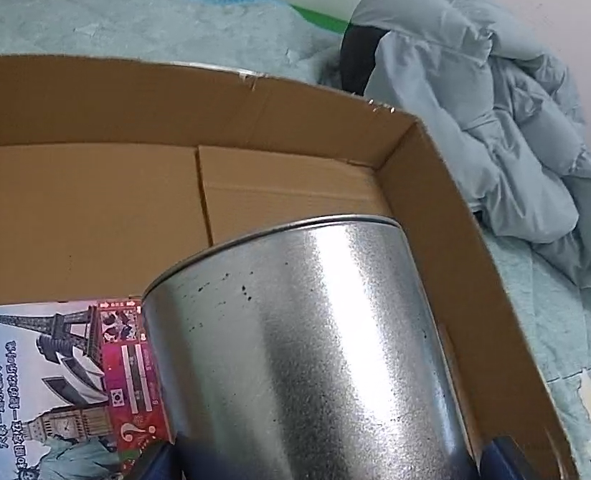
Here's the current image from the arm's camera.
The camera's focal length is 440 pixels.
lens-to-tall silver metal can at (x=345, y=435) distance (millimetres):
87
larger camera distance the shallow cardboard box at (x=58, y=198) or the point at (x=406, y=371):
shallow cardboard box at (x=58, y=198)
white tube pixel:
white tube not found
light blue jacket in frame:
YES
